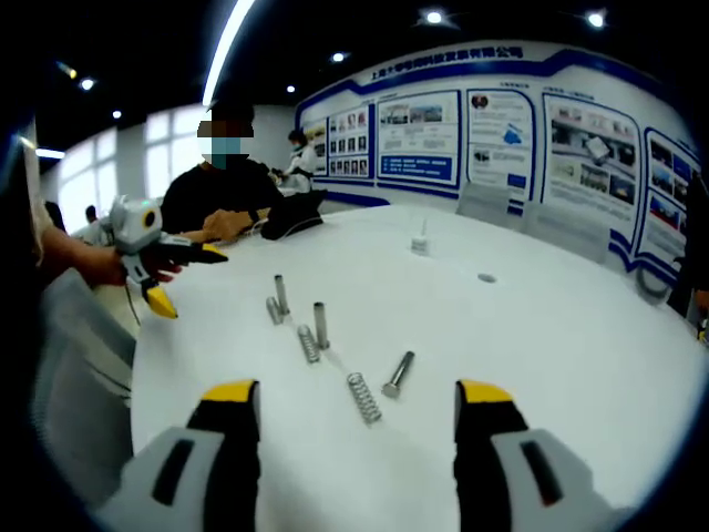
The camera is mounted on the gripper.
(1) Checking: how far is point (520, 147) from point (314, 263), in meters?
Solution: About 1.988 meters apart.
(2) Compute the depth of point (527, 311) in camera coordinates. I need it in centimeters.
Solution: Somewhere near 30.5 centimeters.
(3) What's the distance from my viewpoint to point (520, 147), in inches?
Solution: I'd estimate 54.5 inches.
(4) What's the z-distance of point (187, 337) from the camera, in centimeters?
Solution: Around 25.1 centimeters.
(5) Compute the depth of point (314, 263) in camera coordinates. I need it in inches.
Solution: I'd estimate 18.8 inches.
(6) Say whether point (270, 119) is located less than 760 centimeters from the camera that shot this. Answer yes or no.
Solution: yes
